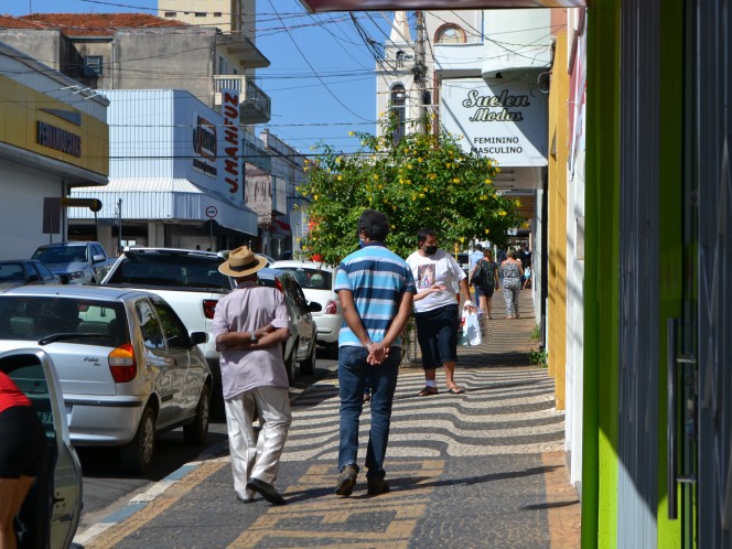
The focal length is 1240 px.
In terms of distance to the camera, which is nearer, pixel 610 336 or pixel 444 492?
pixel 610 336

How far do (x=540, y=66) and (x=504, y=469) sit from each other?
34.4ft

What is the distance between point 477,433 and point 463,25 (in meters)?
27.8

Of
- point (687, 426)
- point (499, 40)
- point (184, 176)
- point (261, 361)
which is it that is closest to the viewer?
point (687, 426)

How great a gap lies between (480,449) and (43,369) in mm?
4559

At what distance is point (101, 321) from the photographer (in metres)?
10.0

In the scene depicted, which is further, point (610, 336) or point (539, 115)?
point (539, 115)

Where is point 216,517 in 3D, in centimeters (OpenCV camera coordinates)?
(-94, 153, 780)

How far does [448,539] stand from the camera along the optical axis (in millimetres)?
6720

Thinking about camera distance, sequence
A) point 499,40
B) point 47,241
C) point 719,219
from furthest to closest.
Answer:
point 47,241, point 499,40, point 719,219

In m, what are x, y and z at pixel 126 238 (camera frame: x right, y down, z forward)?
(-11.53, -1.72, 59.74)

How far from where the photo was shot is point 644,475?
390cm

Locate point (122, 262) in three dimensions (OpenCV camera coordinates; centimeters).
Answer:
(-278, -13, 1420)

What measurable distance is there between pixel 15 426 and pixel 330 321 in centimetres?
1565

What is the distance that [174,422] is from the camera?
10.8m

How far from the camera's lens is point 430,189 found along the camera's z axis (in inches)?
677

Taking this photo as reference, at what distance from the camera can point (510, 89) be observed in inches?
742

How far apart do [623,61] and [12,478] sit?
324 cm

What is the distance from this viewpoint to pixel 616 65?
4.96 metres

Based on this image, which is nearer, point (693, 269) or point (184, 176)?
point (693, 269)

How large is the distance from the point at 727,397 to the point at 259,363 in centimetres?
605

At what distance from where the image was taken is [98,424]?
945 cm

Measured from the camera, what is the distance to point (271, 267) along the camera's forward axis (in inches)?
857
